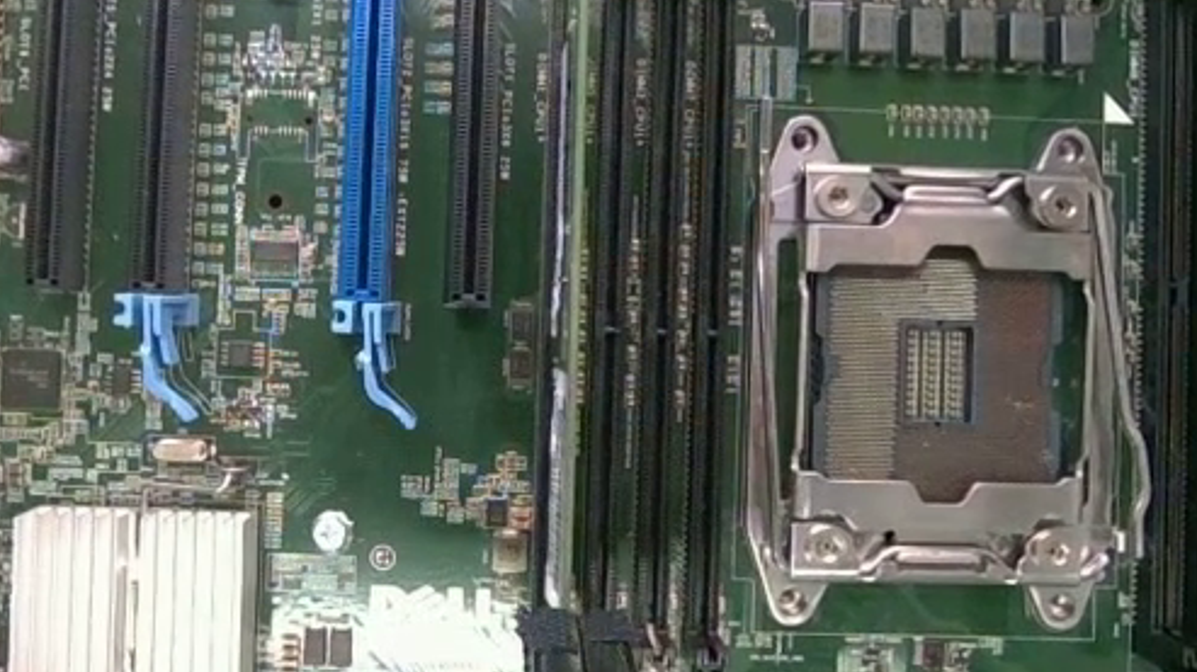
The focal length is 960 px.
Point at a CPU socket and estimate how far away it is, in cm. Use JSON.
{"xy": [938, 333], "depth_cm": 19.6}
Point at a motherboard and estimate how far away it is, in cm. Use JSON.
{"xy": [416, 171], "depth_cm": 19.6}
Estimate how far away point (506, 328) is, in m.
0.20
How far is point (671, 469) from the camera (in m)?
0.19
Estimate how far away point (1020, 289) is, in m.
0.20
